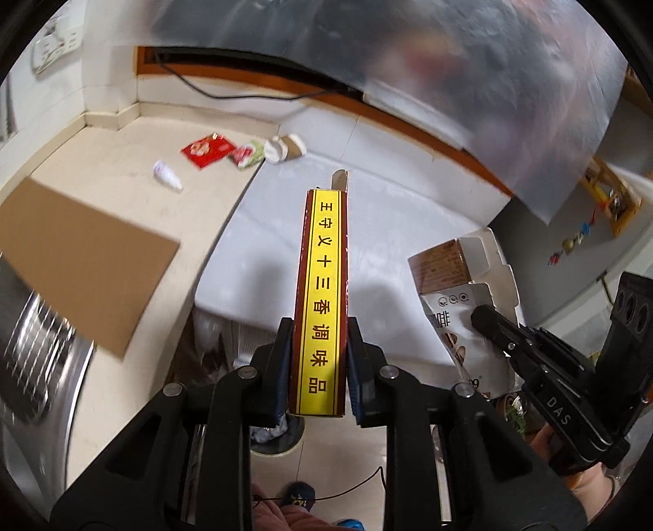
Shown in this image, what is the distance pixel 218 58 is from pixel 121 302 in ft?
1.622

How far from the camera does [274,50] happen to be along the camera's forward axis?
31.4cm

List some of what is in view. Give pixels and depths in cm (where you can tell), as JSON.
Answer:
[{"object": "steel sink", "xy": [29, 360]}, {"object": "red snack packet", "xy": [208, 149], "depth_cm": 40.5}, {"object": "green-red packet", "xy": [245, 155], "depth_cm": 40.0}, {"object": "beige counter", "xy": [102, 163]}, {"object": "black cable", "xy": [238, 97]}, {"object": "paper cup", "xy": [288, 147], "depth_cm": 44.8}]

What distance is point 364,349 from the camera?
0.303 ft

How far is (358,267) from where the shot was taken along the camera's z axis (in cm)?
36.4

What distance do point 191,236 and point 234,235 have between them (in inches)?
2.29

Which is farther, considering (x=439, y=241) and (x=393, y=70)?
(x=439, y=241)

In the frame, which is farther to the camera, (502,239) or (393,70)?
(502,239)

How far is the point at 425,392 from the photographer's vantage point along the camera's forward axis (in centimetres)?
6.5

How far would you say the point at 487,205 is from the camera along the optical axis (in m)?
0.544

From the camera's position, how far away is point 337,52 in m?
0.321

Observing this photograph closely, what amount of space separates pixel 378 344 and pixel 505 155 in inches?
17.78

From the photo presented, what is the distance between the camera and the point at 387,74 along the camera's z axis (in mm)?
340

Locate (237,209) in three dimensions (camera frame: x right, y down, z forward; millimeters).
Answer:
(-121, -75, 353)

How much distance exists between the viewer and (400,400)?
64 millimetres

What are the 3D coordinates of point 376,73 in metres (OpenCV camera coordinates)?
(0.098, -0.324, 0.343)

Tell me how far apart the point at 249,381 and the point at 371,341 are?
0.253 m

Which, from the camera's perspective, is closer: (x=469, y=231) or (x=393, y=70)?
(x=393, y=70)
